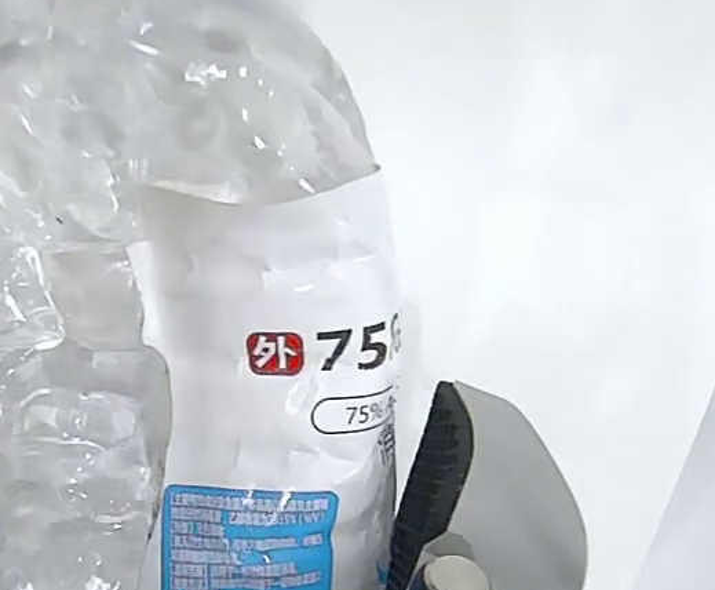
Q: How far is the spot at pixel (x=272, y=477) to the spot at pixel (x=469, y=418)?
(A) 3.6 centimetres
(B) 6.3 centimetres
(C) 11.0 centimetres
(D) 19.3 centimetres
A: A
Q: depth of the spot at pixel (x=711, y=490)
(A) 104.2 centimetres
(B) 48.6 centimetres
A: A
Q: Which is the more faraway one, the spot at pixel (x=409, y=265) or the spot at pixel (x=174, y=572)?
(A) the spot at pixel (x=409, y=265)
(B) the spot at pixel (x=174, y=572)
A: A
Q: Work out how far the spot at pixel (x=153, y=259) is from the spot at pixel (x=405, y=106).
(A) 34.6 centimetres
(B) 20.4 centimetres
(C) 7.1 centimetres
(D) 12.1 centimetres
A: C
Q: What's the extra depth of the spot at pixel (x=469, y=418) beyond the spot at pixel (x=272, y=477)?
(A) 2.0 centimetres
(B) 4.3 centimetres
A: A
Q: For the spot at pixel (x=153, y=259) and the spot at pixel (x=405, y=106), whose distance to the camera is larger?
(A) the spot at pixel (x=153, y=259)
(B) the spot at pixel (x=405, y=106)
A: B
